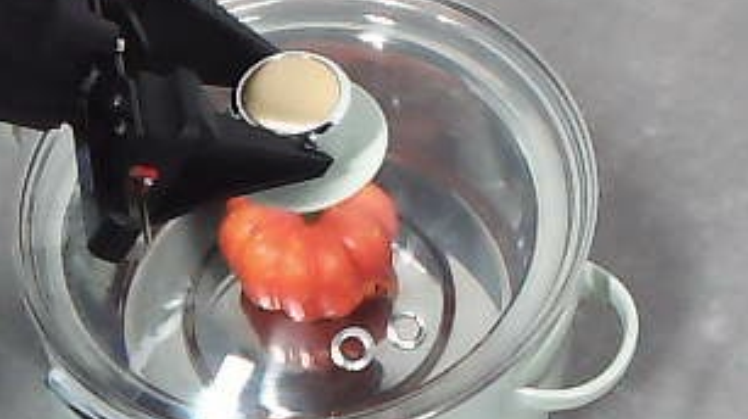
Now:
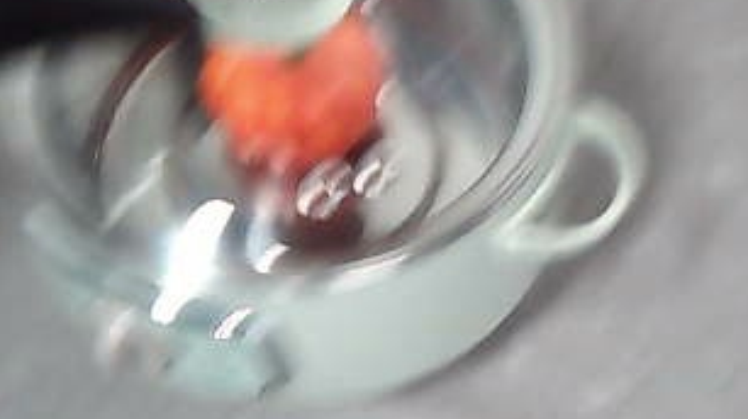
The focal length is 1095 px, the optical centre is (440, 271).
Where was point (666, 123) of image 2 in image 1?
[661, 274]
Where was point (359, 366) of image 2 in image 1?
out of view
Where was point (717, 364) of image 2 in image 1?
out of view
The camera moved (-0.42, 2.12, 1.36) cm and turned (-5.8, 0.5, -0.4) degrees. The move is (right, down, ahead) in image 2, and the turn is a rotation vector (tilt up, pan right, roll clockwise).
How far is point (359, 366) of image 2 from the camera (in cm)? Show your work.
In image 1: out of view, so can't triangulate
Depth ≈ 46.4 cm
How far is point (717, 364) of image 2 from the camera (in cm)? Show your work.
In image 1: out of view, so can't triangulate
Depth ≈ 52.6 cm
